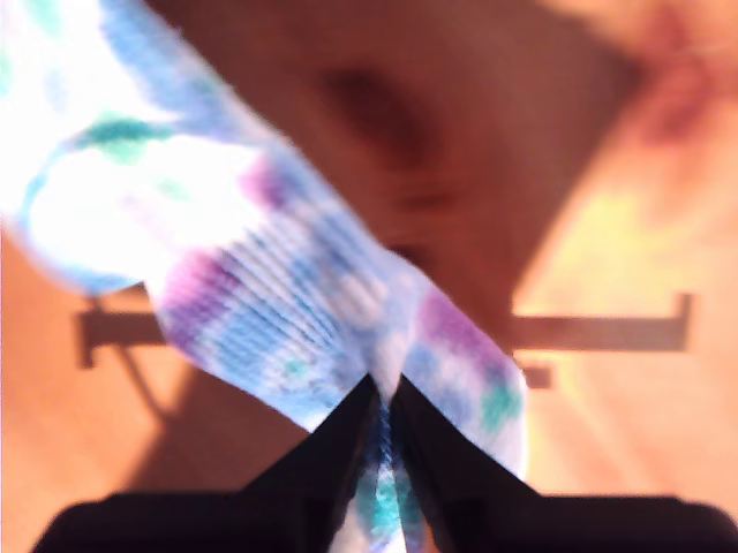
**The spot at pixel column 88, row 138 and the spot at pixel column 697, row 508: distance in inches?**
Close to 6.3 inches.

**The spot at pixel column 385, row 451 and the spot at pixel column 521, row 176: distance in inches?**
Close to 3.3 inches.

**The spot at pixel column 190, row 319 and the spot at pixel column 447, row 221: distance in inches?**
Close to 3.2 inches.

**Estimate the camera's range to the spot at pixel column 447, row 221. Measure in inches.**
6.0 inches from the camera.

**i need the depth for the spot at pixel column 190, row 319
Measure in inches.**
About 6.2 inches.

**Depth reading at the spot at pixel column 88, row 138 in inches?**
Around 5.8 inches.

